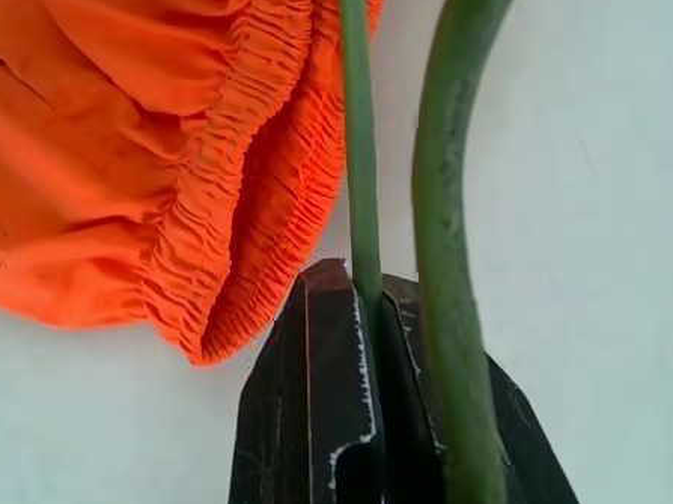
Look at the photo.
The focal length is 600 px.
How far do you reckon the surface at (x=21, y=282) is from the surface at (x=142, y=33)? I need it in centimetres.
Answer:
About 7.2cm.
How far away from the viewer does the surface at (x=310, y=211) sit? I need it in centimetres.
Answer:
I'd say 14.4cm.
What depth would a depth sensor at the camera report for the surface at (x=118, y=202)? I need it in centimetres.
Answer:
The camera is 14.6cm from the surface at (x=118, y=202).
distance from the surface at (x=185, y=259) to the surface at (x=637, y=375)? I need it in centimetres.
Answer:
About 17.2cm.
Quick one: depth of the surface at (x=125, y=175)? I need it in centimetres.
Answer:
Looks like 15.1cm.
